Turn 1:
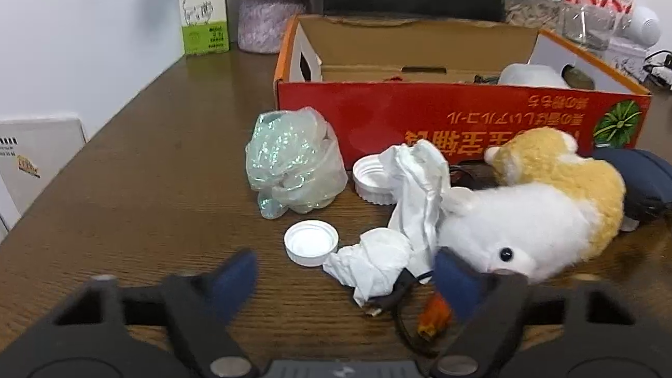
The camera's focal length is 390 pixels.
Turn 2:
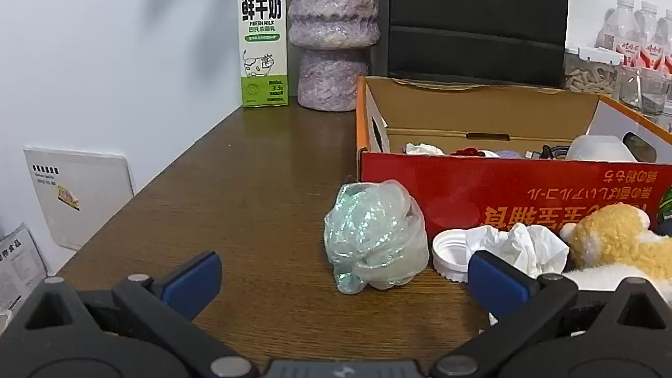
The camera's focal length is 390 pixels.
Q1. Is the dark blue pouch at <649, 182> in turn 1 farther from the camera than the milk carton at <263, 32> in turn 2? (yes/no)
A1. No

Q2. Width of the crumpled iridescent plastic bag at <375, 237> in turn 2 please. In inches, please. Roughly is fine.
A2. 2 inches

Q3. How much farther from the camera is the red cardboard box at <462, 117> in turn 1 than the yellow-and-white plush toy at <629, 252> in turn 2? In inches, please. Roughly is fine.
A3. 4 inches

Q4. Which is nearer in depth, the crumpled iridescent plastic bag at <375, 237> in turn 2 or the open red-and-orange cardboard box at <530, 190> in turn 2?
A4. The crumpled iridescent plastic bag

